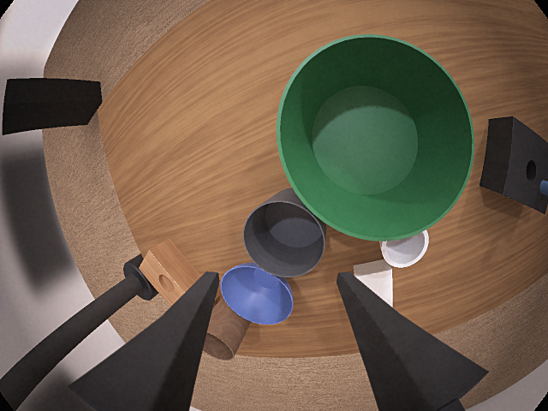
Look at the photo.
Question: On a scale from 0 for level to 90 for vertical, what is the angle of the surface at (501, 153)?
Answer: 90 deg

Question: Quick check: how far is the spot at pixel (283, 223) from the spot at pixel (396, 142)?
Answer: 14 cm

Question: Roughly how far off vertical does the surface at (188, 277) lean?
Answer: 0 deg

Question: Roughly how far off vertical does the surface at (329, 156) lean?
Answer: 90 deg

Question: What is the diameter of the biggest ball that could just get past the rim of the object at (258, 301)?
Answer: 8 cm

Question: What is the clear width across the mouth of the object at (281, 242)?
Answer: 7 cm

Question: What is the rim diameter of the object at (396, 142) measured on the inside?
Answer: 13 cm

